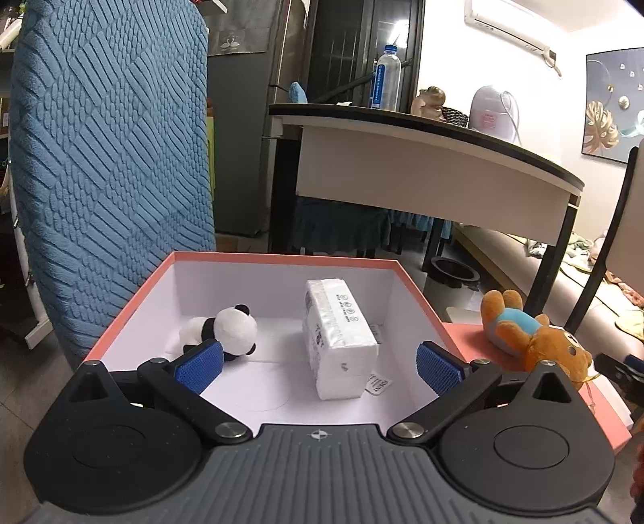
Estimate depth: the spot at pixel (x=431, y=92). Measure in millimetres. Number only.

546

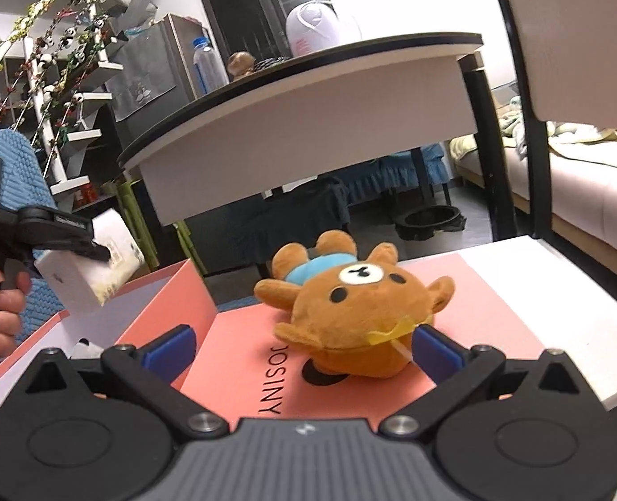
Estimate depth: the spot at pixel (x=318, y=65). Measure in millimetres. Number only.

432

